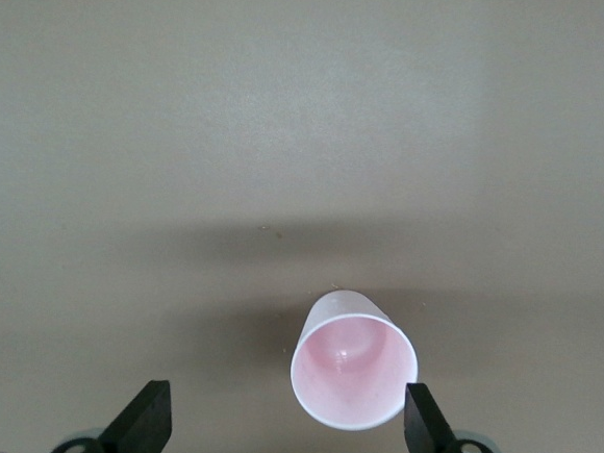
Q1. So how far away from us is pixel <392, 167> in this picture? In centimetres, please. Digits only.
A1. 30.4

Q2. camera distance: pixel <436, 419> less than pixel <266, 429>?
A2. yes

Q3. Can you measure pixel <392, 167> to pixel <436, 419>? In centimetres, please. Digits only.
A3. 21.3

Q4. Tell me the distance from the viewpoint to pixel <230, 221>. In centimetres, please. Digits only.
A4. 31.0

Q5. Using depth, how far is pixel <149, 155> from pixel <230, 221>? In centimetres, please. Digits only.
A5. 7.7

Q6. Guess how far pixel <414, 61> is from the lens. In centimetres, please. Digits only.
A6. 29.4

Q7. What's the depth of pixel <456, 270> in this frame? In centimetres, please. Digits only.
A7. 31.4

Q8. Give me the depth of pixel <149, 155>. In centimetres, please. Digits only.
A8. 30.4

